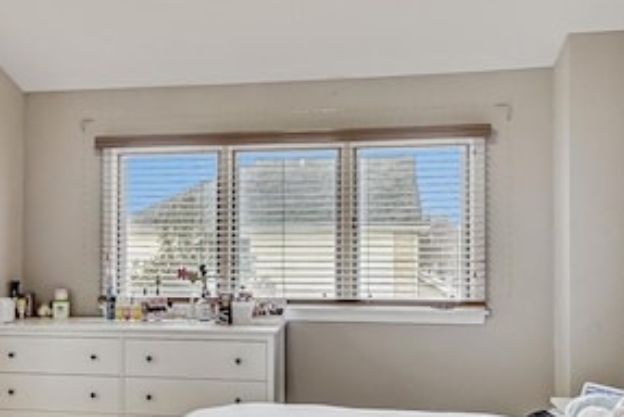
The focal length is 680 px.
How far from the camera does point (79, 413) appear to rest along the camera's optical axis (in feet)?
11.4

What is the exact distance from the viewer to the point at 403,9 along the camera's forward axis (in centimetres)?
340

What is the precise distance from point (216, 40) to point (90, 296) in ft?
5.62

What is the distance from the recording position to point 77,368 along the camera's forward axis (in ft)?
11.5

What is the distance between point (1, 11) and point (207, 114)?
1242mm

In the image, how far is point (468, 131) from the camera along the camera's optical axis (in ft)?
12.5

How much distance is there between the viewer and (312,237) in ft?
13.0

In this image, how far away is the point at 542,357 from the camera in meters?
3.76

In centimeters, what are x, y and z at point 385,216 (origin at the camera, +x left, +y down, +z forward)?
(-41, 5, 394)

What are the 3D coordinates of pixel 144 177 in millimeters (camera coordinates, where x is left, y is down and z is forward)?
(1035, -190, 4094)

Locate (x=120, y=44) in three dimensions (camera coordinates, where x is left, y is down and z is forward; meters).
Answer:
(1.05, -0.90, 3.67)

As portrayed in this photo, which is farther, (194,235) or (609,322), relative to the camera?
(194,235)

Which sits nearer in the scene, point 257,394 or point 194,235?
point 257,394

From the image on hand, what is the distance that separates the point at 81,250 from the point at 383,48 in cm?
214

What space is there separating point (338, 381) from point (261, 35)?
1959 mm

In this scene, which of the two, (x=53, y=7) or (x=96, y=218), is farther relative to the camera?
(x=96, y=218)

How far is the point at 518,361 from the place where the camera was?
3773mm

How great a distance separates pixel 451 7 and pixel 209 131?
4.98 feet

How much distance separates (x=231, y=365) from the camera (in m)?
3.41

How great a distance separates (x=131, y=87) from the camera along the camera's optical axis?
13.3ft

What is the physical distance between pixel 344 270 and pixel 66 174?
1.80 m
